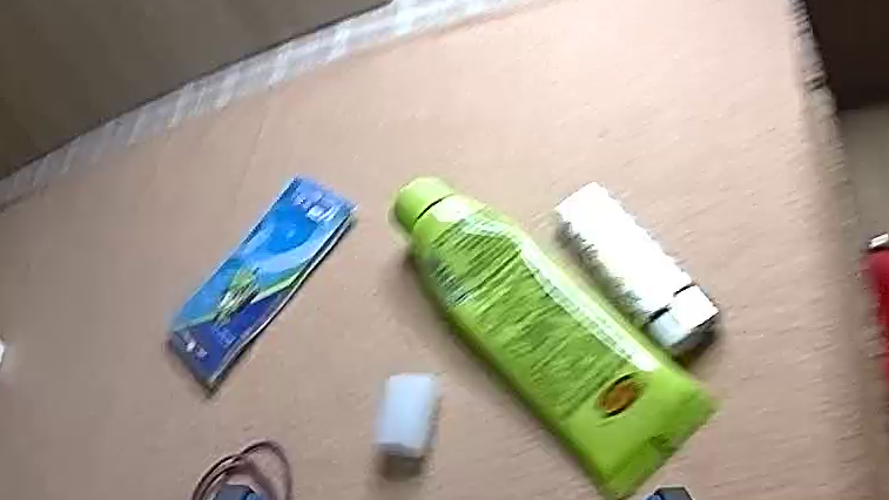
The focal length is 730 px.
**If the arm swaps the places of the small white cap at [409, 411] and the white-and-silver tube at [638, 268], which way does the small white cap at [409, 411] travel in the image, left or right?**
Right

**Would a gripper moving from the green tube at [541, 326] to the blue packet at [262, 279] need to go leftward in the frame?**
Yes

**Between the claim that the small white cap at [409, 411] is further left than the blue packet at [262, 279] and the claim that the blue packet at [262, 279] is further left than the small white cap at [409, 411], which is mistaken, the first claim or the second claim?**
The first claim

